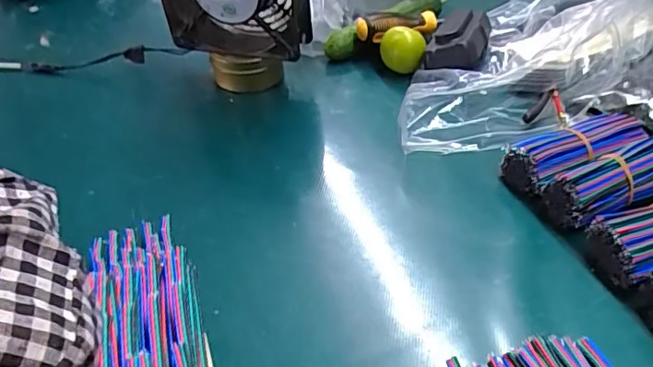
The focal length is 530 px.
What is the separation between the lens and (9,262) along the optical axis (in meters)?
0.222

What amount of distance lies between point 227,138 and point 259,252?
0.472ft

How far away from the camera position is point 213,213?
15.27 inches

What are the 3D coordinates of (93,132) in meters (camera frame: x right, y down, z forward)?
(-0.196, -0.042, 0.480)

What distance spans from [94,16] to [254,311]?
21.34 inches

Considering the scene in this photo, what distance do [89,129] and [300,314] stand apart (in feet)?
0.922

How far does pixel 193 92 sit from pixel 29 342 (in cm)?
34.8

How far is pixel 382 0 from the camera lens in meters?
0.612

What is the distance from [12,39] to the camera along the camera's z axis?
78.8cm

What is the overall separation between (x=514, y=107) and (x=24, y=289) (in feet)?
1.242

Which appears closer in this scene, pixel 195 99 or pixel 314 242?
pixel 314 242

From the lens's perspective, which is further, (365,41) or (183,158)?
(365,41)

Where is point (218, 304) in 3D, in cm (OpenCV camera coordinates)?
(-6.4, 7.3, 32.1)

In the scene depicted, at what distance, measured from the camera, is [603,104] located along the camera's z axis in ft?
1.388

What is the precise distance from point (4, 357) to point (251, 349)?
129 mm

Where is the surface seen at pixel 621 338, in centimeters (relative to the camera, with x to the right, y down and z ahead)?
(17.0, 9.0, 28.4)

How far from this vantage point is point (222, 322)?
0.312 m

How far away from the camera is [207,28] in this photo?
522 millimetres

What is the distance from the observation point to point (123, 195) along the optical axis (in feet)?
1.327

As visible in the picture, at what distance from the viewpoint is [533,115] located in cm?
43.1

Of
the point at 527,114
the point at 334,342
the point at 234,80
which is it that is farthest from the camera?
the point at 234,80

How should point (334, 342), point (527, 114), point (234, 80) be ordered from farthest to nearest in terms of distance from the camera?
point (234, 80) > point (527, 114) > point (334, 342)

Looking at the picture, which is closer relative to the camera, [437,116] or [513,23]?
[437,116]
